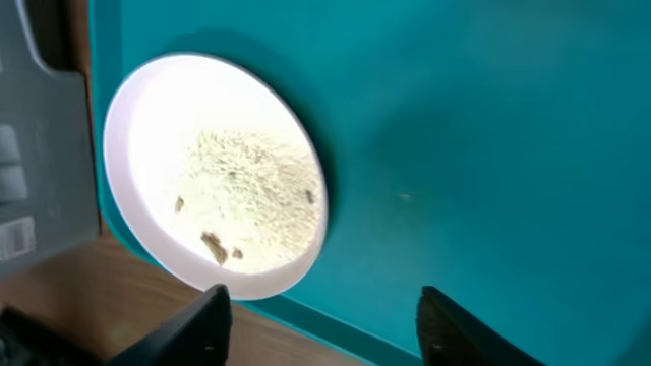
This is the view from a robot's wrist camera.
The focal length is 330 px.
### Find the distance between the spot at (605, 51) and the camera.
16.0 cm

### distance camera the spot at (460, 310)
7.6 cm

### If I'm looking through this camera, how far away is the spot at (279, 136)?
22.1 cm

### Depth check: which is nearer the camera, the spot at (15, 234) or the spot at (211, 18)?
the spot at (211, 18)

### How much distance separates the camera from the spot at (450, 141)?
19.7 cm

### Say the depth of the spot at (427, 153).
20.3 cm

